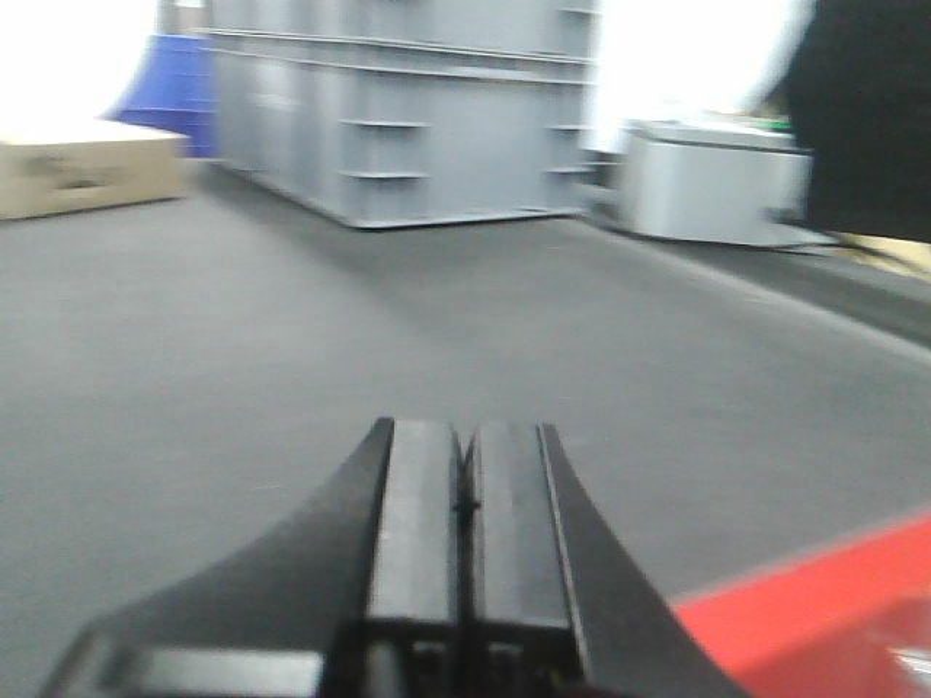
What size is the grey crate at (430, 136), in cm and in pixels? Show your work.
Actual size ≈ 63.1 cm
Opposite edges: (220, 129), (576, 141)
Size in the image = √((576 − 220)² + (141 − 129)²) = 356 px
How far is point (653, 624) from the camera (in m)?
0.067
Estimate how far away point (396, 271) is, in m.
0.803
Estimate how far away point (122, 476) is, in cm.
38.7
